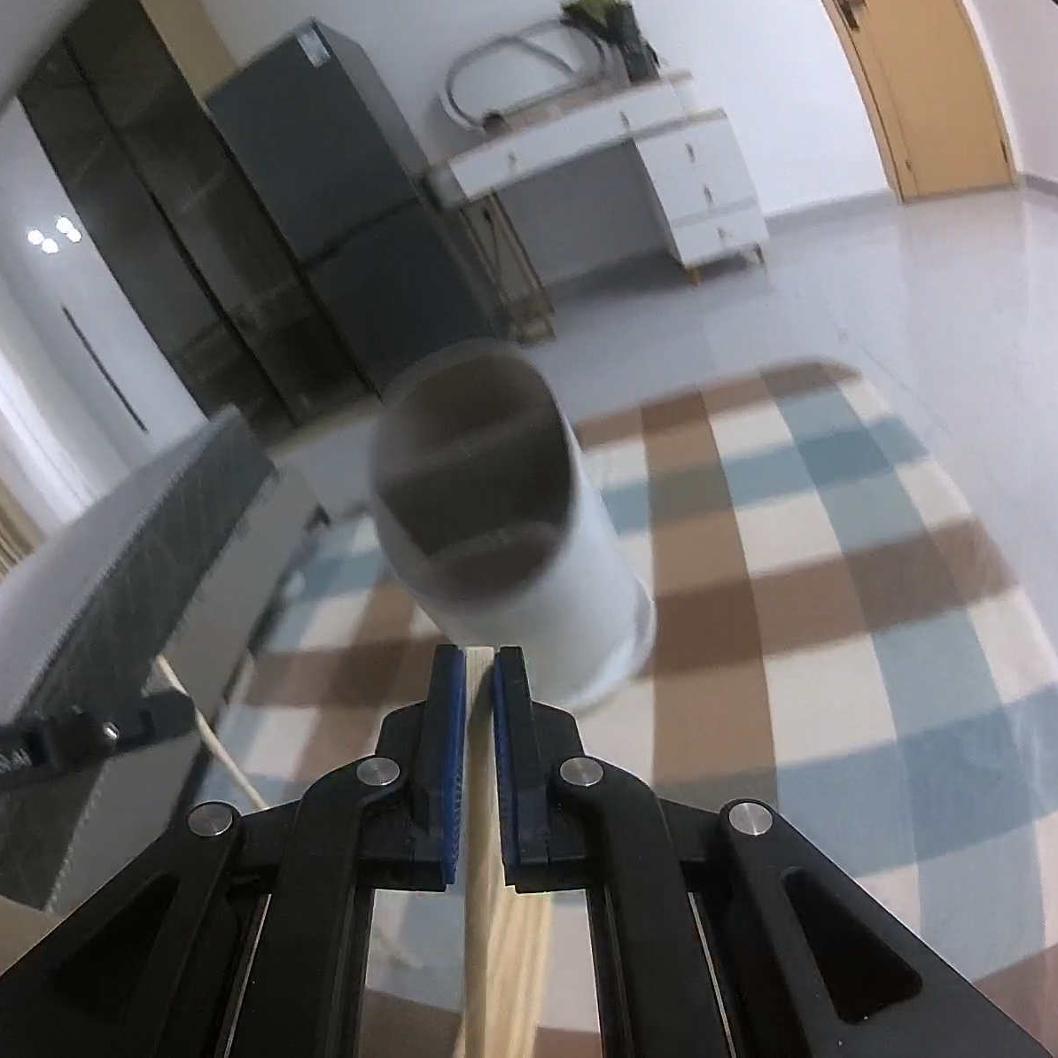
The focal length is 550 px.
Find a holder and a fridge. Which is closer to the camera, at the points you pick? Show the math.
Holder: pixel (528, 545), depth ≈ 24.4 cm
Fridge: pixel (333, 217), depth ≈ 152.8 cm
Comparison: 24.4 < 152.8
Closer: holder
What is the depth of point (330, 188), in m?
1.466
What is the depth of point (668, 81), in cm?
119.4
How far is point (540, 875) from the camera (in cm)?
6.4
